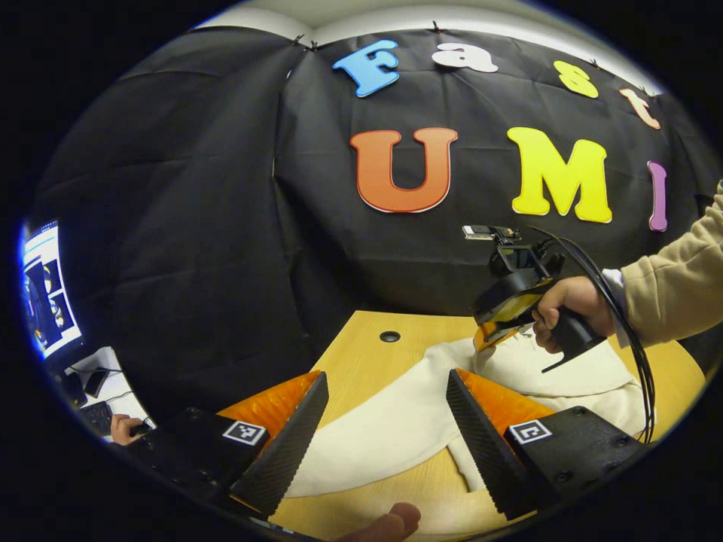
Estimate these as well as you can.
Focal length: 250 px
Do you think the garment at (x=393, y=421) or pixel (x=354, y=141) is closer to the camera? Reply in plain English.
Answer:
Of pixel (x=354, y=141) and the garment at (x=393, y=421), the one nearer the lens is the garment at (x=393, y=421).
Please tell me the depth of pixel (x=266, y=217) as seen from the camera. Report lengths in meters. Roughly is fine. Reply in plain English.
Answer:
Relative to the camera, pixel (x=266, y=217) sits at a depth of 0.70 meters.
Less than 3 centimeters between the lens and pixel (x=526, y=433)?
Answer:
no
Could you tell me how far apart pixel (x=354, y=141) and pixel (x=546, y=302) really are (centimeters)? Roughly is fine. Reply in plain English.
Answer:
From pixel (x=354, y=141) to pixel (x=546, y=302) it is 68 centimeters.
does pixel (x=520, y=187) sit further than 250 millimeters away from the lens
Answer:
yes
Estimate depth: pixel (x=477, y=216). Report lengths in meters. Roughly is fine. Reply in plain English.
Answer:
From the lens, pixel (x=477, y=216) is about 0.56 meters away.
